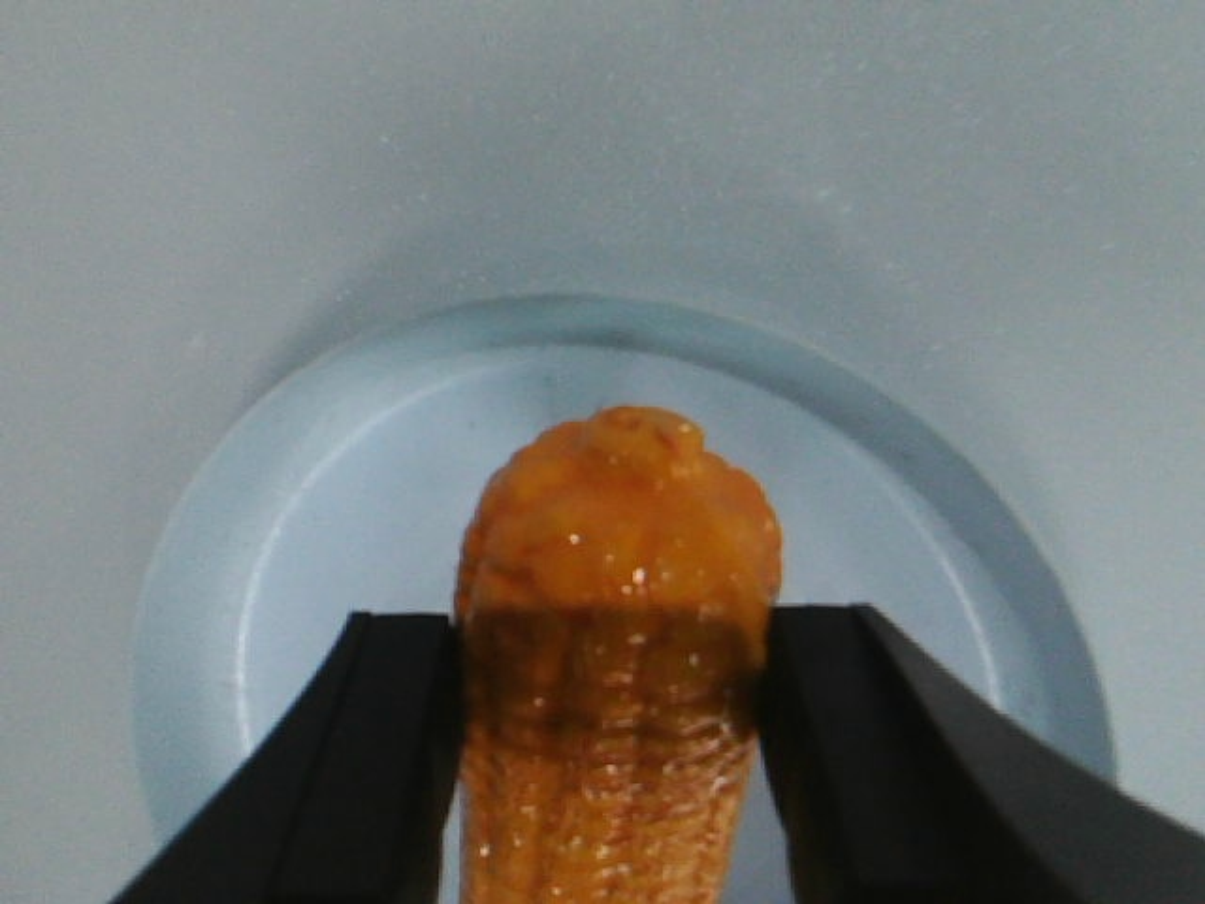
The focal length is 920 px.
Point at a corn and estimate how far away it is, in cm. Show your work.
Position in the image: (616, 588)
Edges: (465, 655), (763, 655)
Span in pixels = 763 − 465 = 298 px
True span ≈ 3.5 cm
Distance = focal length × true span ÷ span in pixels = 920 × 3.5 ÷ 298 = 10.8 cm
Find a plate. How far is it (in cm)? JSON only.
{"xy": [332, 503], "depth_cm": 19.2}
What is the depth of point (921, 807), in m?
0.083
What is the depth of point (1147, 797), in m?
0.174
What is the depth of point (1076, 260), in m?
0.160
